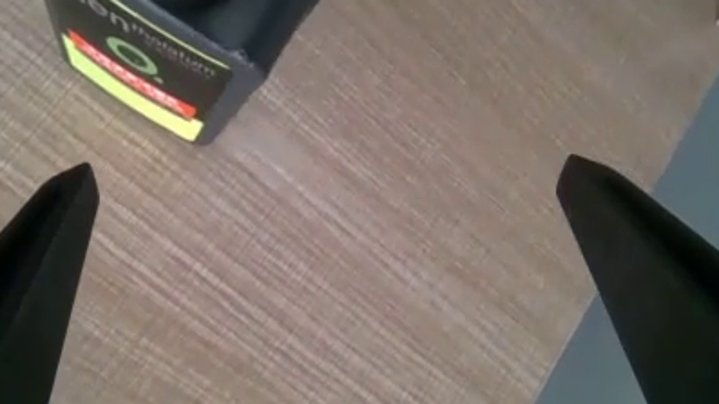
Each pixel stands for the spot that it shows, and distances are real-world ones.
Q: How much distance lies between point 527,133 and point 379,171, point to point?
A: Roughly 71 millimeters.
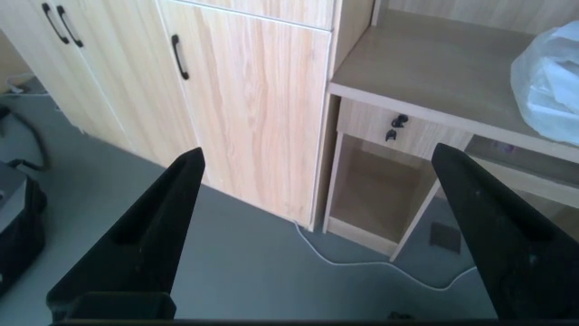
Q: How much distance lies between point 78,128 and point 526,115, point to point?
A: Roughly 1696 millimeters.
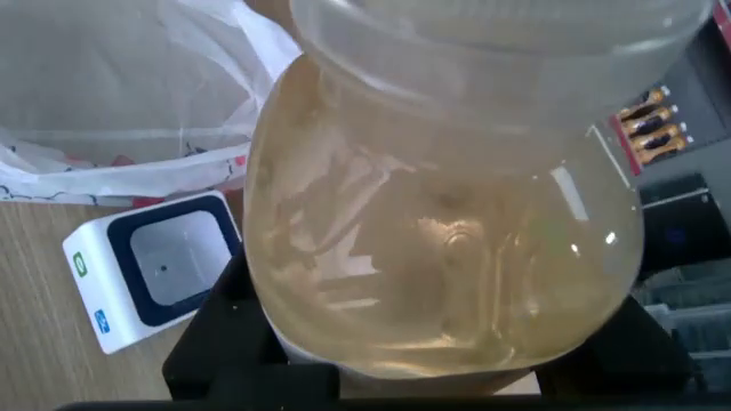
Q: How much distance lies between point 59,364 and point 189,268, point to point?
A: Roughly 104 millimeters.
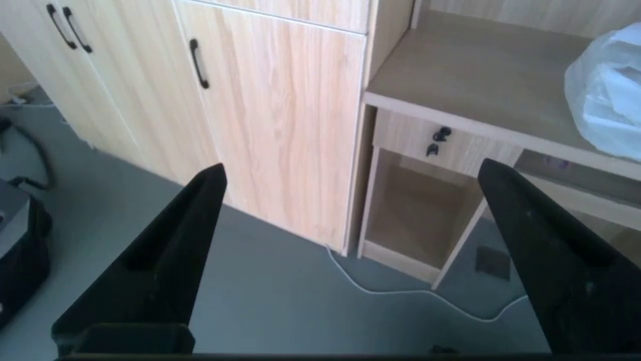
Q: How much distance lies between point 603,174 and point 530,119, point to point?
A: Roughly 186 millimeters.
